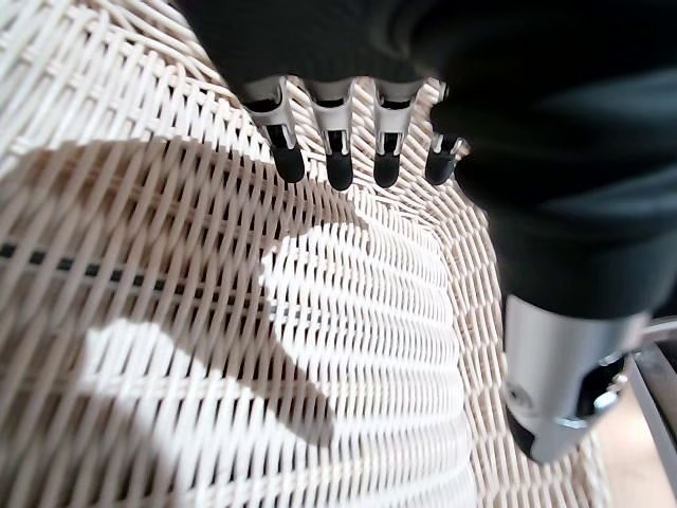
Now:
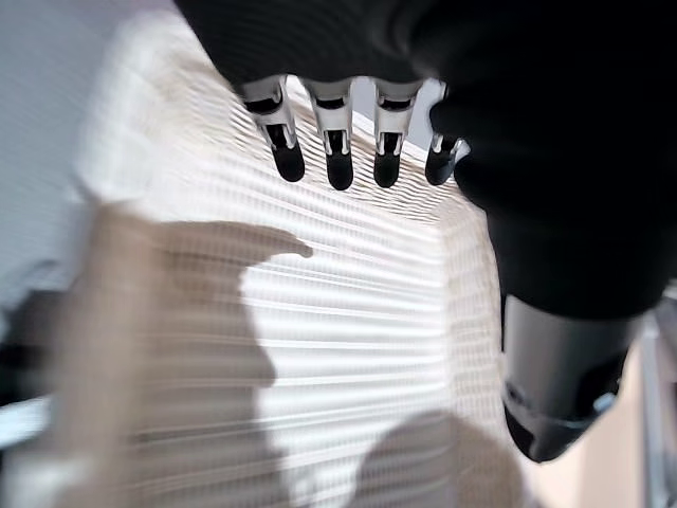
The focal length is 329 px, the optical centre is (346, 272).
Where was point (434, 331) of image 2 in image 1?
[437, 386]
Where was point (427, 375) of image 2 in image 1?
[434, 471]
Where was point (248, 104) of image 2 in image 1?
on the gripper
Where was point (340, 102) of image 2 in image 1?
on the gripper
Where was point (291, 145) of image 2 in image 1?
on the gripper
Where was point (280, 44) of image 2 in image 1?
on the gripper
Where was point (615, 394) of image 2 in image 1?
on the gripper
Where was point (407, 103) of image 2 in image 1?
on the gripper
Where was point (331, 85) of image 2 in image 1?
on the gripper
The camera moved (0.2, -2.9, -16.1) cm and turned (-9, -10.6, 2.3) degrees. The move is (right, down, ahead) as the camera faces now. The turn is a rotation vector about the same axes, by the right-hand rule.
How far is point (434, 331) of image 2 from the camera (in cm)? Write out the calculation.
Same point in image 1: (437, 386)
Lens distortion: small
Corrected for the turn = (437, 386) rotated by (9, 10.6, -2.3) degrees = (505, 332)
Parallax in x = 505 - 434 = 71 px
Pixels from centre = 505 - 346 = 159 px
Depth = (focal length · move right - pixels from centre · move ahead) / parallax = (329 · 0.2 - 159 · (-16.1)) / 71 = (65.8 - (-2559.9)) / 71 = 2625.7 / 71 = 37.0 cm
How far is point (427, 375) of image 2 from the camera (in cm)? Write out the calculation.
Same point in image 1: (434, 471)
Lens distortion: small
Corrected for the turn = (434, 471) rotated by (9, 10.6, -2.3) degrees = (500, 412)
Parallax in x = 500 - 427 = 73 px
Pixels from centre = 500 - 346 = 154 px
Depth = (focal length · move right - pixels from centre · move ahead) / parallax = (329 · 0.2 - 154 · (-16.1)) / 73 = (65.8 - (-2479.4)) / 73 = 2545.2 / 73 = 34.9 cm
